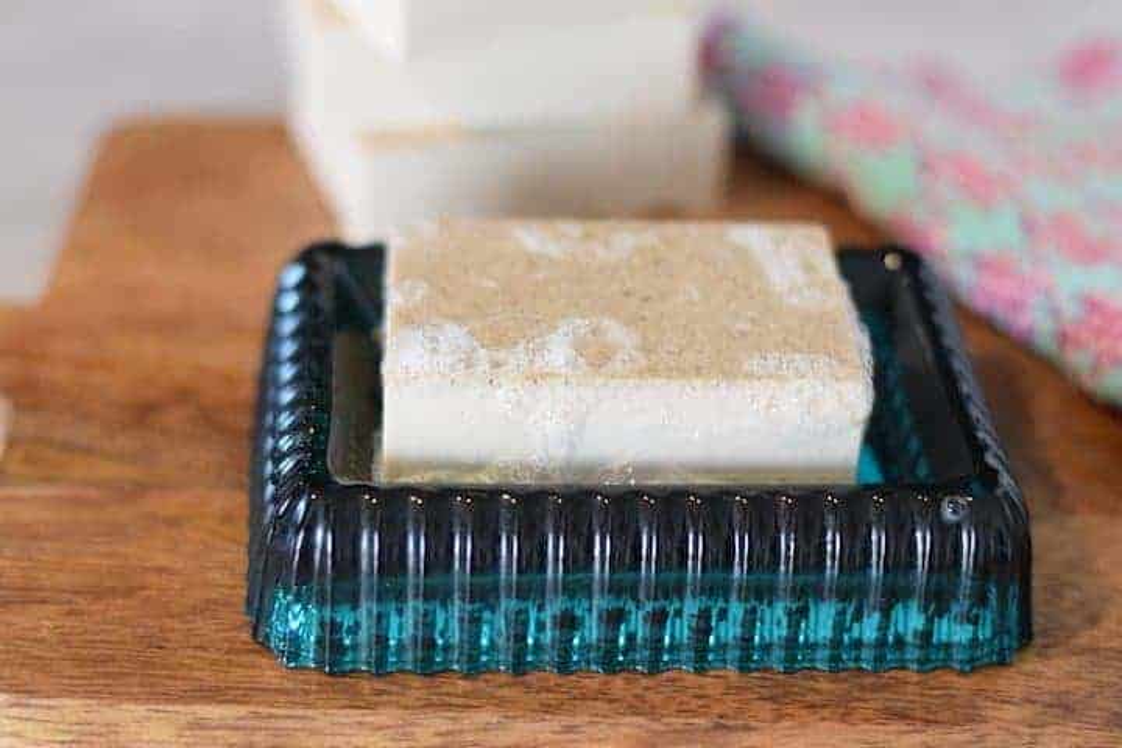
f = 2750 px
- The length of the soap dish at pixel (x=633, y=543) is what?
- 12.4 centimeters
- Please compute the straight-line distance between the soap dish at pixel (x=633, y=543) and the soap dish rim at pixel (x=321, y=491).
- 5.0 centimeters
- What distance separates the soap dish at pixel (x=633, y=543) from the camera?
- 43.4 centimeters
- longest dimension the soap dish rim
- 12.5 centimeters
